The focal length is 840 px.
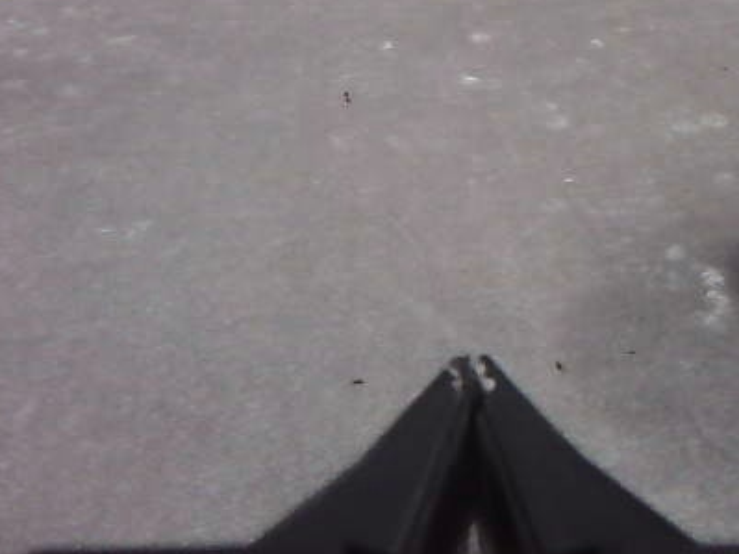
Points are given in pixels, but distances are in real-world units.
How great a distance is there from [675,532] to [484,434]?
29 millimetres

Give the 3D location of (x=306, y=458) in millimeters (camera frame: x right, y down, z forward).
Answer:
(-20, 60, 288)

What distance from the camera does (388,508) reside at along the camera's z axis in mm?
87

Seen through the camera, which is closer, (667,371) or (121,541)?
(121,541)

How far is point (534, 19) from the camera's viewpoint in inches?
23.95

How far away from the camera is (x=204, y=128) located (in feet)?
1.64

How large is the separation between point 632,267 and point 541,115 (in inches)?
6.07

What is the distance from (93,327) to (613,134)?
0.28m

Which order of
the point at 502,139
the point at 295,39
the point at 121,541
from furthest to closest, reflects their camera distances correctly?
the point at 295,39, the point at 502,139, the point at 121,541

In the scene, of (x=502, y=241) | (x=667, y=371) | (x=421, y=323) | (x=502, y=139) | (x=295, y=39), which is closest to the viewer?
(x=667, y=371)

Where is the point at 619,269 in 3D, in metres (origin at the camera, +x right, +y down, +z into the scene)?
(0.107, -0.003, 0.352)

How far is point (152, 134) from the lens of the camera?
1.643ft

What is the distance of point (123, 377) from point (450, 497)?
24.6 centimetres

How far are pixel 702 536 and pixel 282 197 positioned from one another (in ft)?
0.85

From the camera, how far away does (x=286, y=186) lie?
1.435 feet

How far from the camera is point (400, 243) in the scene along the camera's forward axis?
38.4 centimetres

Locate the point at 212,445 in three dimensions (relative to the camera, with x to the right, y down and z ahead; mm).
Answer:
(-52, 56, 297)

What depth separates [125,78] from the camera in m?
0.57

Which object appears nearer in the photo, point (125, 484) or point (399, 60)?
point (125, 484)

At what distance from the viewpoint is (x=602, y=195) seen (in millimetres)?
401

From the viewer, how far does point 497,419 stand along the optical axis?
107 millimetres

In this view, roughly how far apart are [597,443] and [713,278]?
0.354 feet

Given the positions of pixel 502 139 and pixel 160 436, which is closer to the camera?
pixel 160 436
